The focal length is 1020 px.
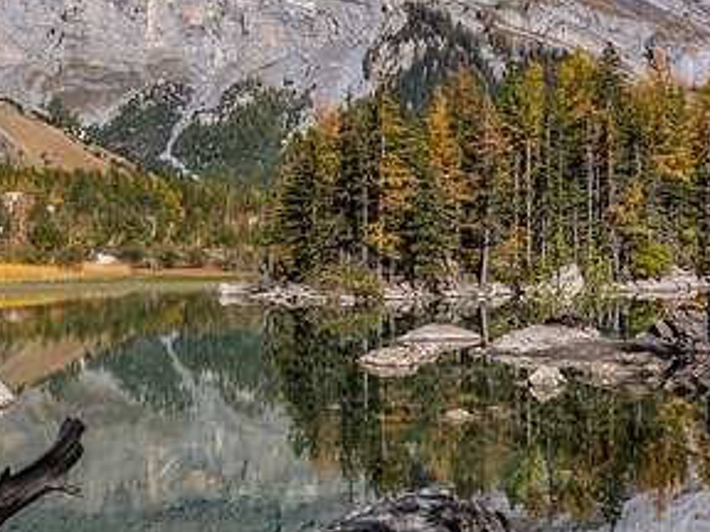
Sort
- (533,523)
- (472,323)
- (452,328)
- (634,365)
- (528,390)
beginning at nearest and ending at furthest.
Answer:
(533,523) < (528,390) < (634,365) < (452,328) < (472,323)

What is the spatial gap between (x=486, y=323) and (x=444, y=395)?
25212mm

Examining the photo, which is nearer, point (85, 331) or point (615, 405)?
point (615, 405)

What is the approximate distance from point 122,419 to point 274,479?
30.4 feet

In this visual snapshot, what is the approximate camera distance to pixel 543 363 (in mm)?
40194

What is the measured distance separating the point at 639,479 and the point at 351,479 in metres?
5.95

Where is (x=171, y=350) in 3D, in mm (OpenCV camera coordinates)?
(-8740, 4068, 49449)

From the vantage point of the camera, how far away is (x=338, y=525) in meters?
12.1

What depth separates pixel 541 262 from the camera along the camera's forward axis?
76200mm

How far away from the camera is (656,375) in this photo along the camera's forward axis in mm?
37020

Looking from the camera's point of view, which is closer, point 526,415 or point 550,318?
point 526,415

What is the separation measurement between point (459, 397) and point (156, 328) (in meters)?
33.9

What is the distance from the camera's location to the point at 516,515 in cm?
1755

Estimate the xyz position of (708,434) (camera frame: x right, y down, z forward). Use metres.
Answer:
(9.05, 4.32, 25.50)

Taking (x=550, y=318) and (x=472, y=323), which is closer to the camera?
(x=550, y=318)

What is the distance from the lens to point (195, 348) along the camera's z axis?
165 feet

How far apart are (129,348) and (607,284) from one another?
92.6ft

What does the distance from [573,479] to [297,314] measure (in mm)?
51480

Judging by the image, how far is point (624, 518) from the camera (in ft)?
57.4

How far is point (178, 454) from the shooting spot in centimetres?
2489

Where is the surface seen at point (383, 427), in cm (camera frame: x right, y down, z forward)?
(78, 428, 2701)

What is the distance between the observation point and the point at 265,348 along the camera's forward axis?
4897 cm

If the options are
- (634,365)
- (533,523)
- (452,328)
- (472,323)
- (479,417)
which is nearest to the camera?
(533,523)
